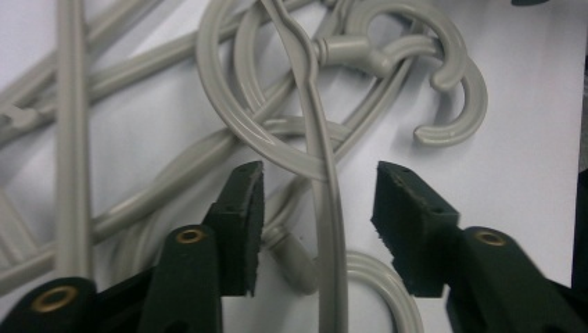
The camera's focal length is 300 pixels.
| the spot at (427, 190) observed depth (cm) | 8 |
| lens-to-spot at (368, 114) distance (cm) | 16 |
| closer to camera (the spot at (472, 129) vs the spot at (551, 305)) | spot at (551, 305) |
